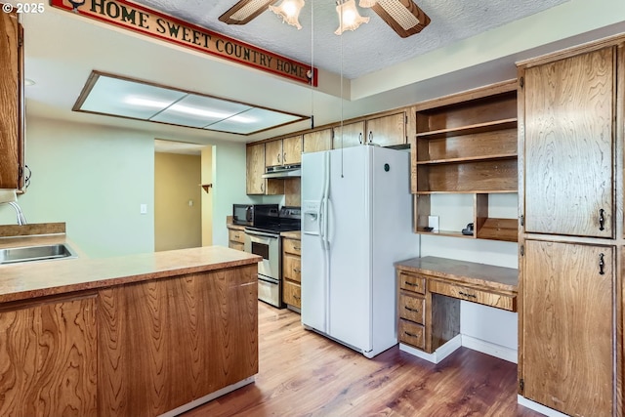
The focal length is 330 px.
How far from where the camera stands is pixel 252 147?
4.85 m

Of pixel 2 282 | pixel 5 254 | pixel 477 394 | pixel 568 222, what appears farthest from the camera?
pixel 5 254

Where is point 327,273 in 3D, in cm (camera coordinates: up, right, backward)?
(-59, 14, -293)

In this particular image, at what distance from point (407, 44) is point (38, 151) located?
11.8ft

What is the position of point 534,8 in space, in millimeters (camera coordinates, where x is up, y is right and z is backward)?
(1073, 1191, -1755)

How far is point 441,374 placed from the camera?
2436 mm

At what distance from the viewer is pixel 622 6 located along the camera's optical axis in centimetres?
156

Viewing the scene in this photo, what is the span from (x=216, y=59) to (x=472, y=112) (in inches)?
83.0

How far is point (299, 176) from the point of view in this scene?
4348 millimetres

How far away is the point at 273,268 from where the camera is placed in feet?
12.5

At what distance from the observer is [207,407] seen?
202cm

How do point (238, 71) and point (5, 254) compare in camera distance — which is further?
point (5, 254)

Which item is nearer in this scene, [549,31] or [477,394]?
[549,31]

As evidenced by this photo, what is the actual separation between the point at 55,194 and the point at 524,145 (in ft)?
13.8

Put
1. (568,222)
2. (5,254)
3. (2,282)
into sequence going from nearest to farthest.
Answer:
1. (2,282)
2. (568,222)
3. (5,254)

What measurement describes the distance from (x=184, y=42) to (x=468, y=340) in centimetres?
315

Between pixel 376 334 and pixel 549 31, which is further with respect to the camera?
pixel 376 334

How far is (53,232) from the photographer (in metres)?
3.38

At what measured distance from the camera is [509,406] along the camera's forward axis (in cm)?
205

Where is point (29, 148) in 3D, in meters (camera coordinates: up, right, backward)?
(0.59, -2.79, -3.23)

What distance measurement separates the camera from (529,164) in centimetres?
200

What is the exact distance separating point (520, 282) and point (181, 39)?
2510mm

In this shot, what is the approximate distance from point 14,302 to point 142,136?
2.89 meters
